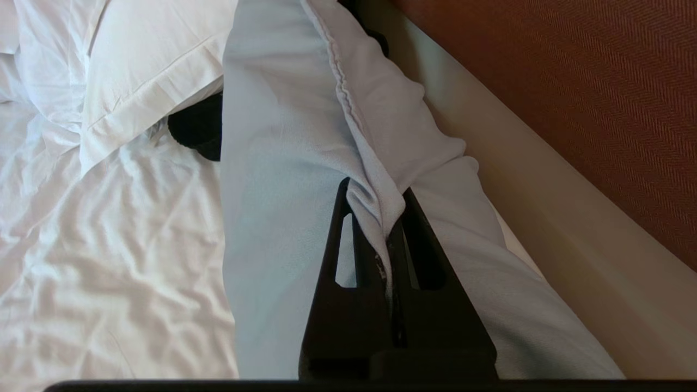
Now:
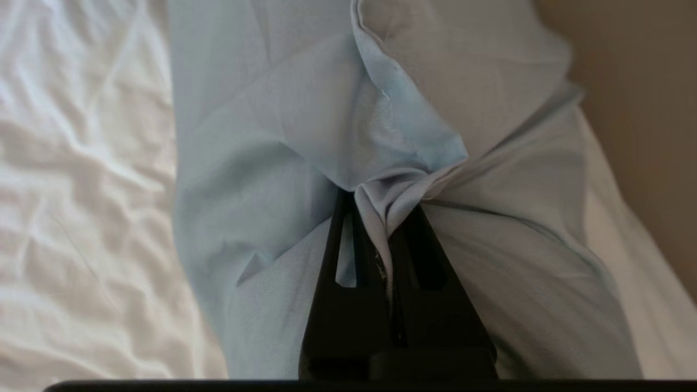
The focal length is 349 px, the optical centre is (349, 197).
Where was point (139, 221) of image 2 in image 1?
[178, 333]
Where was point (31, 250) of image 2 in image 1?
[87, 361]
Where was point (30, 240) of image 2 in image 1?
[87, 353]
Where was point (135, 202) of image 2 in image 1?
[176, 318]
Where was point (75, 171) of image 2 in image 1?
[133, 294]
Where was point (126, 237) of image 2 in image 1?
[166, 346]
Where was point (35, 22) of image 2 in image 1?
[119, 187]
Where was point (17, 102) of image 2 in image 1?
[97, 243]
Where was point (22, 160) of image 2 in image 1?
[93, 286]
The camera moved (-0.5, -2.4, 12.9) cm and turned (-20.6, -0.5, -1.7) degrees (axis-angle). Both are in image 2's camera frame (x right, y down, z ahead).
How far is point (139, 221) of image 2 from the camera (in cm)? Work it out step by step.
Match in image 1: (178, 333)
Lens distortion: small
With the camera's turn undone = (178, 333) rotated by (20.6, 0.5, 1.7) degrees = (191, 196)
Shift in x = 191 - 139 = 52 px
Pixels from centre = 191 - 349 = -158 px
Depth = (focal length × move right - pixels from centre × move ahead) / shift = (349 × (-0.5) - (-158) × 12.9) / 52 = (-174.5 - (-2038.2)) / 52 = 1863.7 / 52 = 35.8 cm
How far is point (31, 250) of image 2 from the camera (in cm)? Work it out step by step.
Match in image 1: (87, 361)
Lens distortion: small
With the camera's turn undone = (87, 361) rotated by (20.6, 0.5, 1.7) degrees = (112, 218)
Shift in x = 112 - 31 = 81 px
Pixels from centre = 112 - 349 = -237 px
Depth = (focal length × move right - pixels from centre × move ahead) / shift = (349 × (-0.5) - (-237) × 12.9) / 81 = (-174.5 - (-3057.3)) / 81 = 2882.8 / 81 = 35.6 cm
